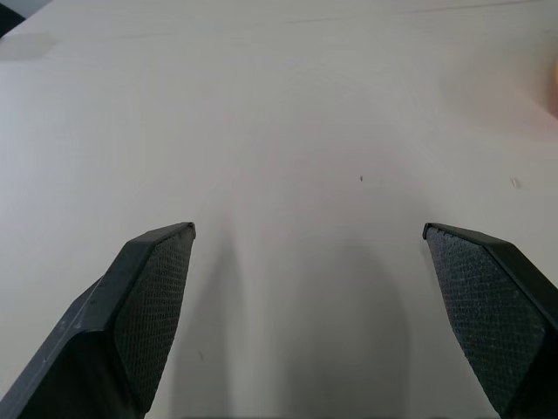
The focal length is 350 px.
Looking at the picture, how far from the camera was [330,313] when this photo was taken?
0.109 metres

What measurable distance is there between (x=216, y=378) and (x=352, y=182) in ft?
0.302

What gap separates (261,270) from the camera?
122mm

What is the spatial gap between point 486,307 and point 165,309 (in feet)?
0.228

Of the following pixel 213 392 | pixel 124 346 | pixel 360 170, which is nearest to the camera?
pixel 124 346

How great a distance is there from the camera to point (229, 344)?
4.16 inches

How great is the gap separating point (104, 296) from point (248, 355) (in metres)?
0.054

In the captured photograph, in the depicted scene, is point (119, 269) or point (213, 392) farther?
point (213, 392)

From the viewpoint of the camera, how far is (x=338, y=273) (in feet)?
0.387

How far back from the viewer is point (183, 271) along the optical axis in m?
0.092

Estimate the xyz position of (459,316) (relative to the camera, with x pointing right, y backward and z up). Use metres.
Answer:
(0.044, -0.084, -0.026)

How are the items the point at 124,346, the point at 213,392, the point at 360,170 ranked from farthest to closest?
1. the point at 360,170
2. the point at 213,392
3. the point at 124,346

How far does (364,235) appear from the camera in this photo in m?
0.126

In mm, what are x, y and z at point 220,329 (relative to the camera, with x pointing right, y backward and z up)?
(-19, -109, -38)

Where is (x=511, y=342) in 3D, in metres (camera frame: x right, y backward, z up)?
(0.043, -0.064, -0.025)

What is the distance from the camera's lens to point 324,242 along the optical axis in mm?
127

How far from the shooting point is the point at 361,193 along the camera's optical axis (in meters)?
0.142

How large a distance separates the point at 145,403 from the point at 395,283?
79 millimetres

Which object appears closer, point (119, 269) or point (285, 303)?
point (119, 269)

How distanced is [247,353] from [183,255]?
37mm

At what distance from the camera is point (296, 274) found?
0.120 m

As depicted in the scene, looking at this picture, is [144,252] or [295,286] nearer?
[144,252]

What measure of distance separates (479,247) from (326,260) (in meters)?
0.055
